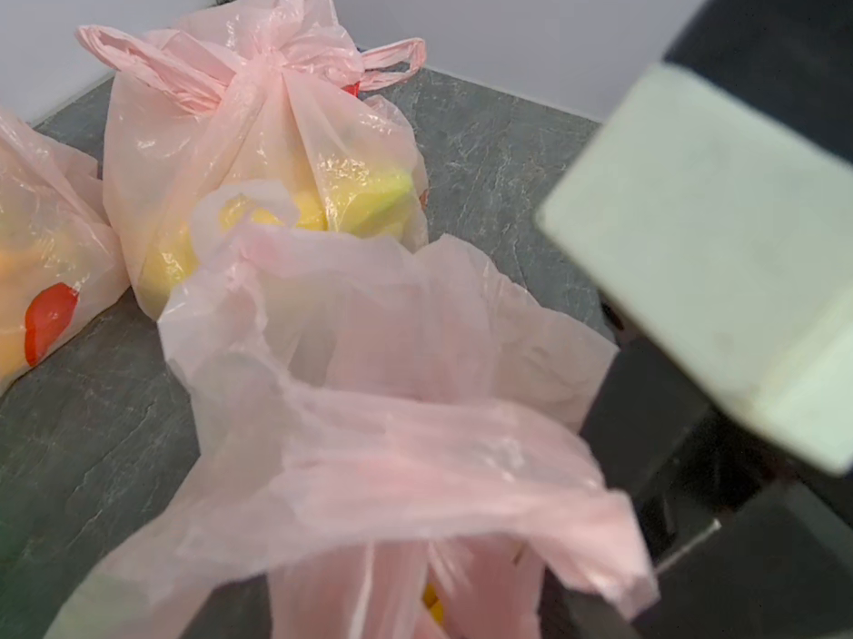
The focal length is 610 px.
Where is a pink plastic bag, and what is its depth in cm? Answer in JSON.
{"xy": [236, 93], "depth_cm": 37.0}
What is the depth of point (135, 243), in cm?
37.8
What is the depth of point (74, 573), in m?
0.328
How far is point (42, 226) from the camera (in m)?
0.396
